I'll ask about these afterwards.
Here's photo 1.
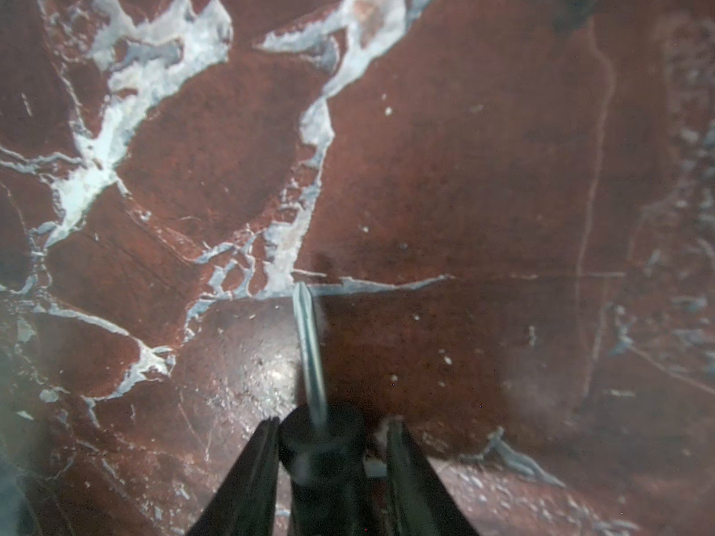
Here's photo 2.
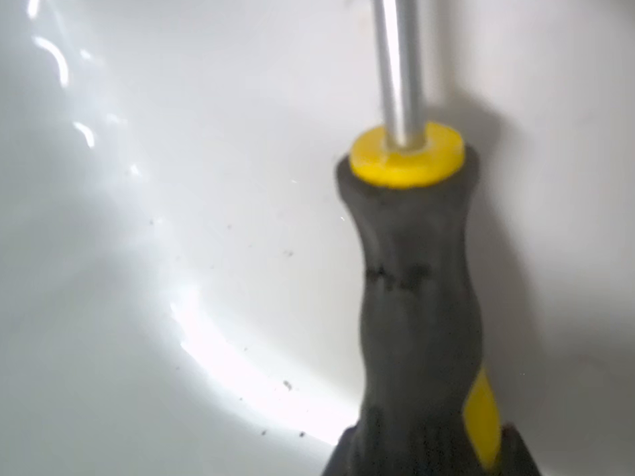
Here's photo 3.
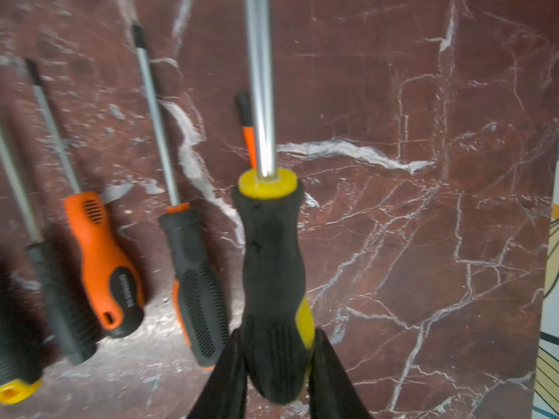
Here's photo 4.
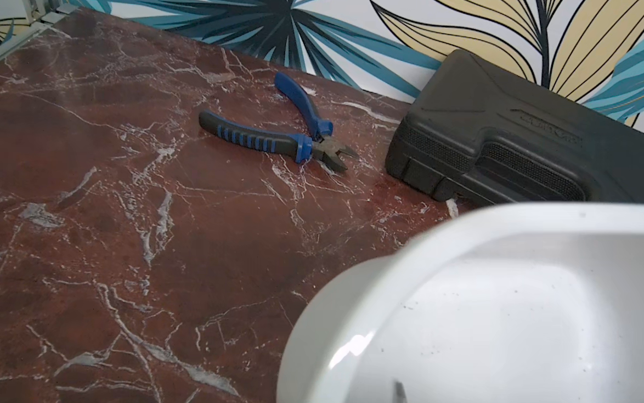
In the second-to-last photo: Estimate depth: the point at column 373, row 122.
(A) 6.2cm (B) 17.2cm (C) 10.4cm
(B) 17.2cm
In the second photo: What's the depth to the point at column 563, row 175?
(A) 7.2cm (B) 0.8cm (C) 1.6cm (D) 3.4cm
(A) 7.2cm
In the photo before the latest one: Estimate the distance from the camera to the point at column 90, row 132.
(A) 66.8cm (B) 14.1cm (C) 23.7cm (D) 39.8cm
(B) 14.1cm
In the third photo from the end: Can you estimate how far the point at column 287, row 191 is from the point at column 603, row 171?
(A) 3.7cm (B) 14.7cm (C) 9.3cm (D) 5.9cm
(D) 5.9cm
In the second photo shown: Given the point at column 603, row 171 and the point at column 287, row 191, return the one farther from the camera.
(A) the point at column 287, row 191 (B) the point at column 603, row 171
(A) the point at column 287, row 191
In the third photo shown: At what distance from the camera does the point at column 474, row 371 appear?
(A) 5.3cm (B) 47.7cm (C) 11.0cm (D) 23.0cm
(D) 23.0cm
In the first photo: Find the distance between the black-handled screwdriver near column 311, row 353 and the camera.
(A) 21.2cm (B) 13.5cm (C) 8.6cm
(C) 8.6cm
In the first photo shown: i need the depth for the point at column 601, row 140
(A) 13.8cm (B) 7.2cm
(B) 7.2cm
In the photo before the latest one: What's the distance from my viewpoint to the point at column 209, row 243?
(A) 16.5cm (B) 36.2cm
(A) 16.5cm
